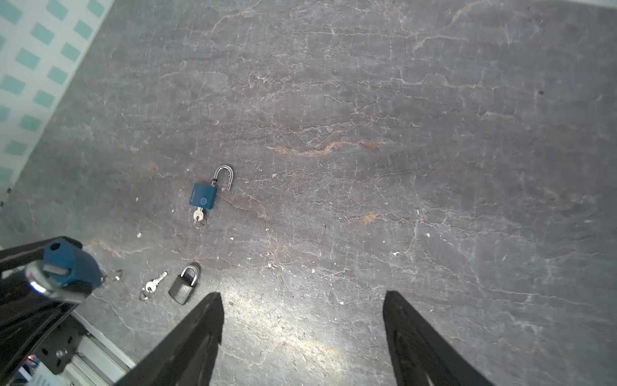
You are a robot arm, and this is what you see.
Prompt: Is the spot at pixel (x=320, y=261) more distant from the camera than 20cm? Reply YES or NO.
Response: YES

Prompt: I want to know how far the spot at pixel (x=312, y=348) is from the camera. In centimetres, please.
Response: 28.5cm

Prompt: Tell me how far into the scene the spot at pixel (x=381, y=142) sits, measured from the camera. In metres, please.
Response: 0.317m

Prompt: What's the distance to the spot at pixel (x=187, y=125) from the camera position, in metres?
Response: 0.390m

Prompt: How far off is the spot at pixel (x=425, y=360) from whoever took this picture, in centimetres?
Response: 6.5cm

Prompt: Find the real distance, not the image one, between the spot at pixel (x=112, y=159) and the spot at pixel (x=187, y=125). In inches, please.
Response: 6.5in

